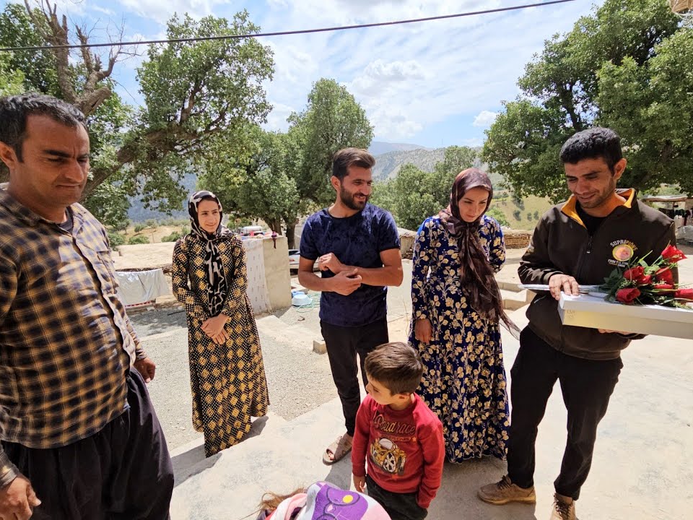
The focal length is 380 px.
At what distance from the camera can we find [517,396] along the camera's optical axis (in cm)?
207

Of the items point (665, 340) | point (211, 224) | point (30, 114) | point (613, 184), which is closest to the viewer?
point (30, 114)

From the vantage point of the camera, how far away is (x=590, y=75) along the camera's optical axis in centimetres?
1480

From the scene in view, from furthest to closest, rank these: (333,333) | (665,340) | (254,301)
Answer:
(254,301) → (665,340) → (333,333)

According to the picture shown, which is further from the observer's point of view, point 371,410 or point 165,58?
point 165,58

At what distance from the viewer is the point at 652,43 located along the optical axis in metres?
13.7

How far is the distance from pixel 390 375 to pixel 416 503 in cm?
65

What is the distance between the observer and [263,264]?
9040 mm

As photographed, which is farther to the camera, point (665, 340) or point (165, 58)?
point (165, 58)

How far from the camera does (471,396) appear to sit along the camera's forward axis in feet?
7.59

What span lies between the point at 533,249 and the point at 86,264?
2181 mm

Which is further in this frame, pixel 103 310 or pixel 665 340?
pixel 665 340

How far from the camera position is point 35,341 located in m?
1.38

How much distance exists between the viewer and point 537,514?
203 centimetres

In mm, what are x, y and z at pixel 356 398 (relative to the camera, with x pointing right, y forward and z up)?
(73, 2659, -970)

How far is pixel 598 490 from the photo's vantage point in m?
2.18

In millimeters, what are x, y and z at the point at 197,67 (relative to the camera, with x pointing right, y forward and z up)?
(-3659, 9467, 4745)

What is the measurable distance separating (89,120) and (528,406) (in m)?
10.6

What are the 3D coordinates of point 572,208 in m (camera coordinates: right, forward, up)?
(1.15, 1.89, 0.26)

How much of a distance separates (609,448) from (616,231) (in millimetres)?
1681

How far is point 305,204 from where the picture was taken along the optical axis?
61.0 feet

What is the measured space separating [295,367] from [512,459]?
402 cm

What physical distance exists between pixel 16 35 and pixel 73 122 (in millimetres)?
10701
